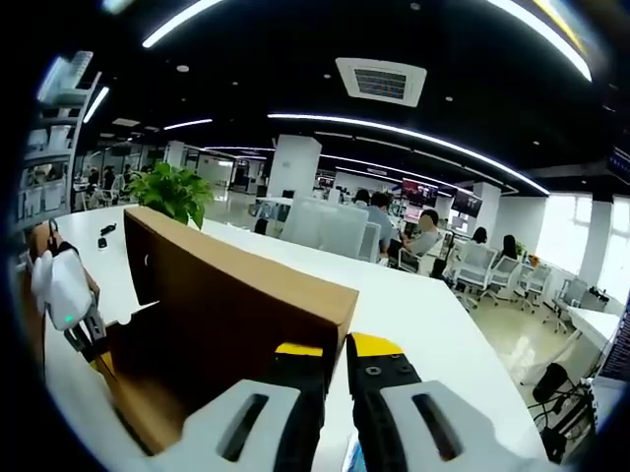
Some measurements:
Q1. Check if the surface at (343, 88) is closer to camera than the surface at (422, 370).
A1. No.

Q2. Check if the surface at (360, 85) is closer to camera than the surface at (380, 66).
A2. No.

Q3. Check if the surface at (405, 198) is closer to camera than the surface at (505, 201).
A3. Yes.

